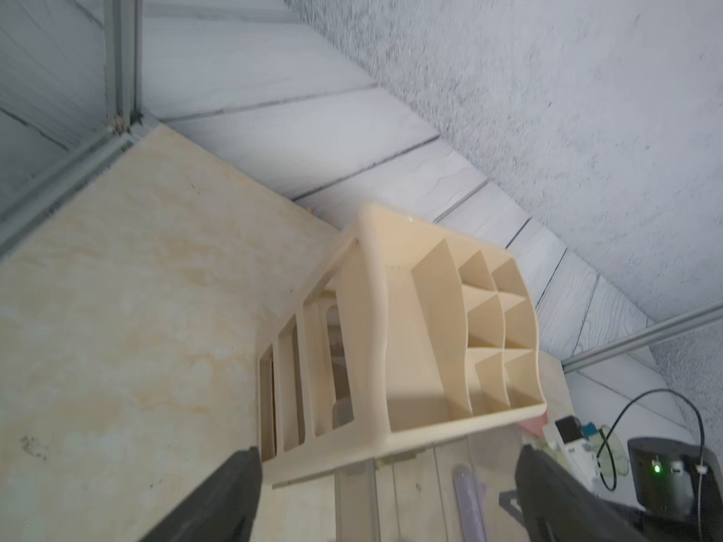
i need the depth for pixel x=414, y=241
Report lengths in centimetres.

26.8 centimeters

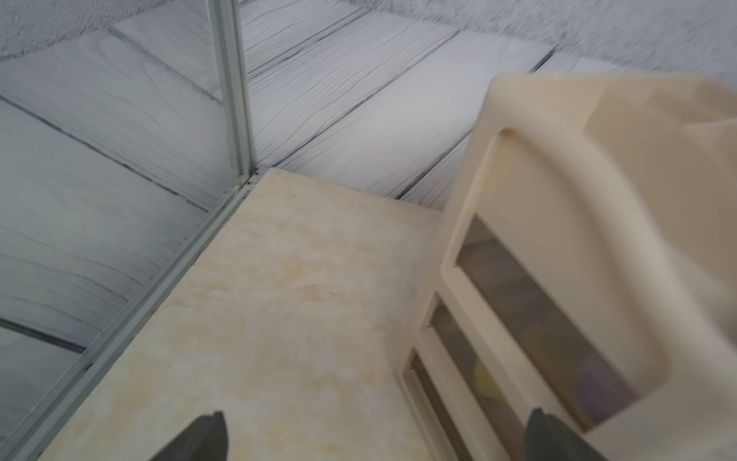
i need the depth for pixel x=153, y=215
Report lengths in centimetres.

45.3 centimeters

